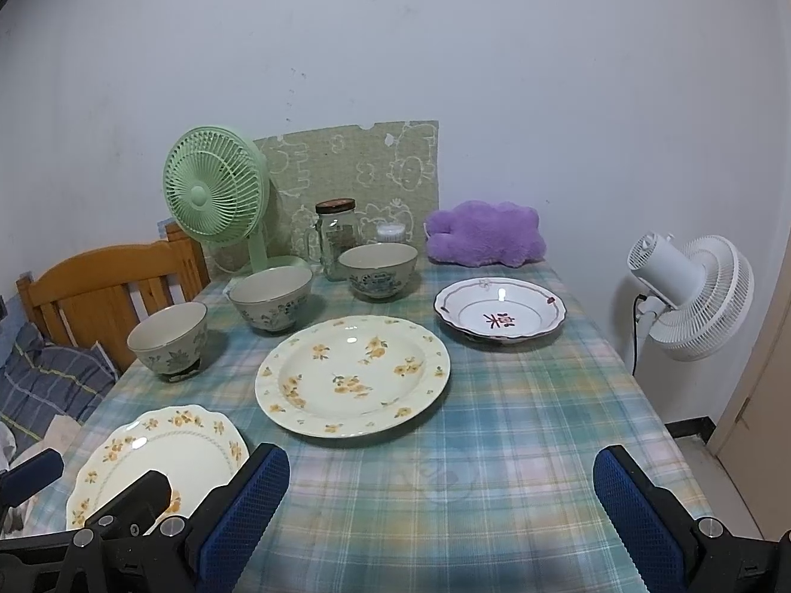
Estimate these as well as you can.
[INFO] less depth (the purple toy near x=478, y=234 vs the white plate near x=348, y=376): white plate
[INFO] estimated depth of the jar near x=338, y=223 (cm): 59.9
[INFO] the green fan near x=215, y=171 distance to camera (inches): 17.4
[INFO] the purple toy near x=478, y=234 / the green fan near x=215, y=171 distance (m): 0.473
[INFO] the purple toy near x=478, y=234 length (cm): 21.9
